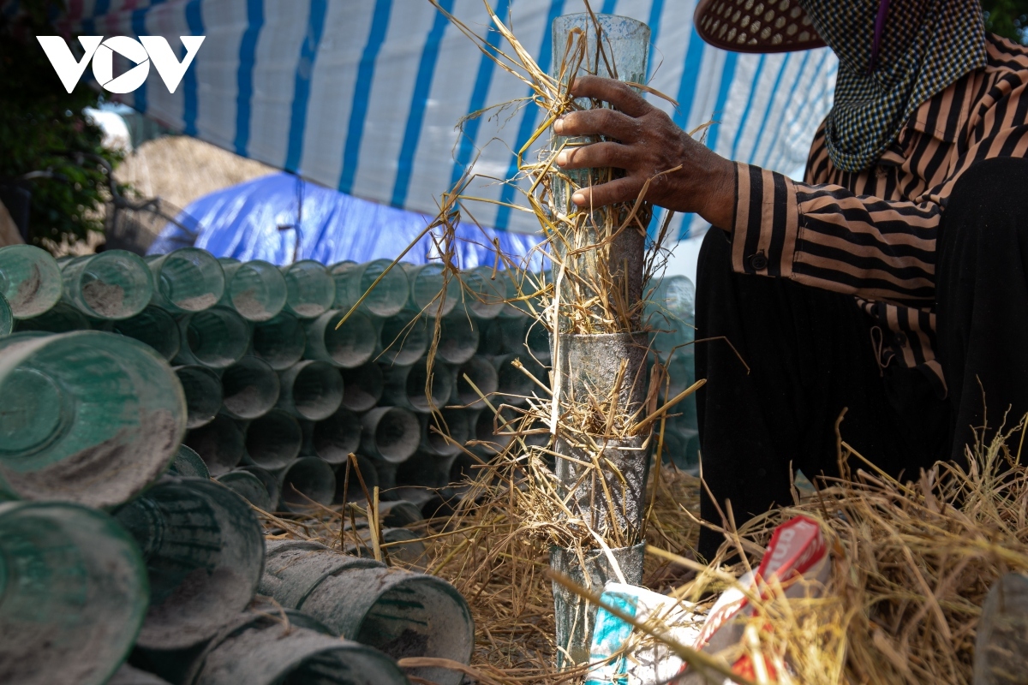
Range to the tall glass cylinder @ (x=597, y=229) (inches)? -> 38.6
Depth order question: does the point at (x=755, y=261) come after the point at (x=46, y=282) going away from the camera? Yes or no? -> No.
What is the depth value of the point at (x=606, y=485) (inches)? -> 38.0
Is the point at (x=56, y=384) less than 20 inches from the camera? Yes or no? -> No.
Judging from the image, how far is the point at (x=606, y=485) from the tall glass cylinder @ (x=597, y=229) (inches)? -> 8.5
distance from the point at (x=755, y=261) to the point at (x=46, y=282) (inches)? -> 30.6
